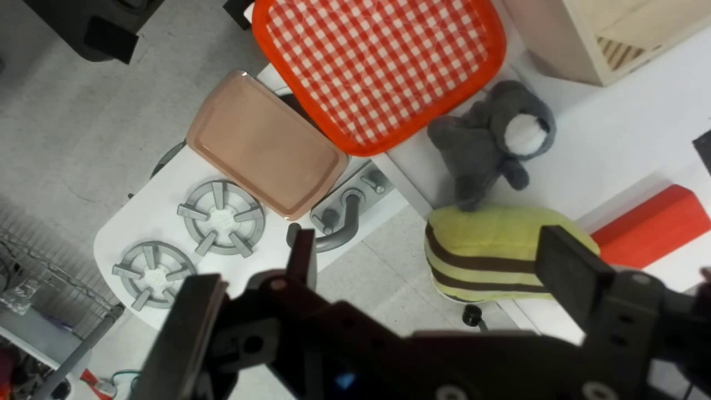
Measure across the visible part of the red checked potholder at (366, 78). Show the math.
Actual span ~ 11.0 cm
Opposite edges: (282, 78), (492, 78)
Apparent span = 492 - 282 = 210 px
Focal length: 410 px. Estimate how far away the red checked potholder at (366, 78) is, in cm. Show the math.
Depth = focal length * actual span / apparent span = 410 * 11.0 / 210 = 21.5 cm
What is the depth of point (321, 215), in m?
0.650
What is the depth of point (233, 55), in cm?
100.6
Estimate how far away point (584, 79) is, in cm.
17.3
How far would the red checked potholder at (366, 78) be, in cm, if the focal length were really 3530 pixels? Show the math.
Depth = focal length * actual span / apparent span = 3530 * 11.0 / 210 = 184.9 cm
